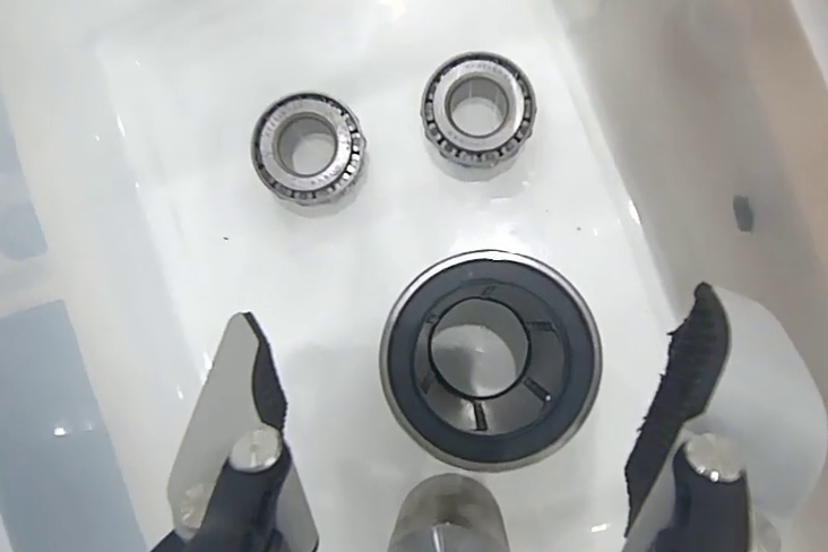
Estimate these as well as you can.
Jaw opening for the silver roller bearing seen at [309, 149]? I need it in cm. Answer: ~3.7 cm
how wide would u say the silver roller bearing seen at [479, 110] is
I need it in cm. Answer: ~3.8 cm
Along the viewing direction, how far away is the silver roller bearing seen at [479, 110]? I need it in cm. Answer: ~18.7 cm
